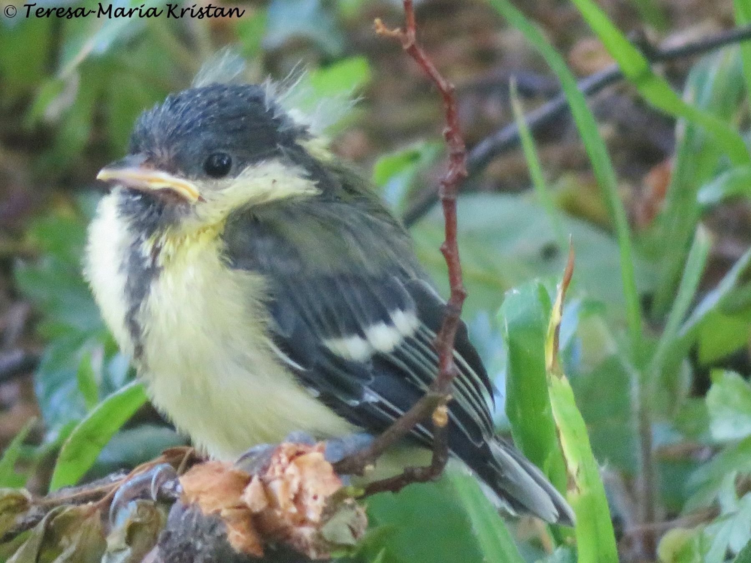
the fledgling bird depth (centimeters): 24.1
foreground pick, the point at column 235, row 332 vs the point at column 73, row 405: point at column 235, row 332
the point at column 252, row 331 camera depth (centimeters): 23.6
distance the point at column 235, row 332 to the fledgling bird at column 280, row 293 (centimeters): 1.2
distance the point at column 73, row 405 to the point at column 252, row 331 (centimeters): 8.1
